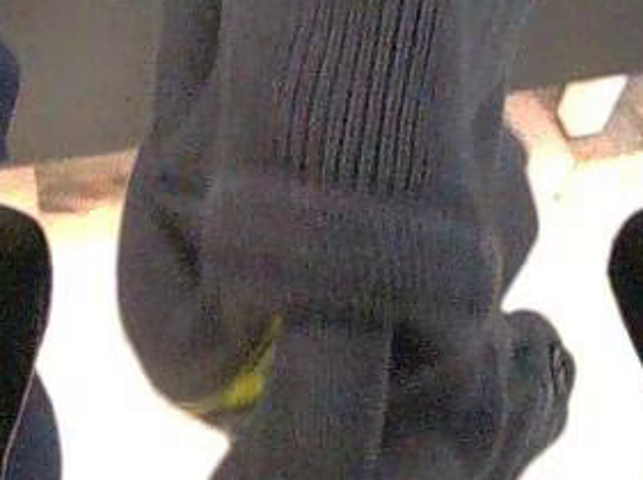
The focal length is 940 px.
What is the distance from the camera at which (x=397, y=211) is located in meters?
0.094

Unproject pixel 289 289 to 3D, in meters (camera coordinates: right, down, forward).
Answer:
(-0.003, 0.005, 0.092)

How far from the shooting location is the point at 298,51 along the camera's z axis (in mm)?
93

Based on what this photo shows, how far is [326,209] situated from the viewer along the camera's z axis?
0.092m

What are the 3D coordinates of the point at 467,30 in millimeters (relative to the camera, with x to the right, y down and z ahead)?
(15, -22, 97)

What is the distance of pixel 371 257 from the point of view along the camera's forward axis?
92mm

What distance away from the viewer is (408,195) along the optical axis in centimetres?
9.4

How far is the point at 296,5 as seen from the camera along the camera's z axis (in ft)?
0.307

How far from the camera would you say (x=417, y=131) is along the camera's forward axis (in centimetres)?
9.3

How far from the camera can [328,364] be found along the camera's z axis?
90mm

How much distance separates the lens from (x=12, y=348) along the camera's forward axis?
3.43 inches

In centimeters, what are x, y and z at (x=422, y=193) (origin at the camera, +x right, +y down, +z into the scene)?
(1.0, -0.5, 9.4)
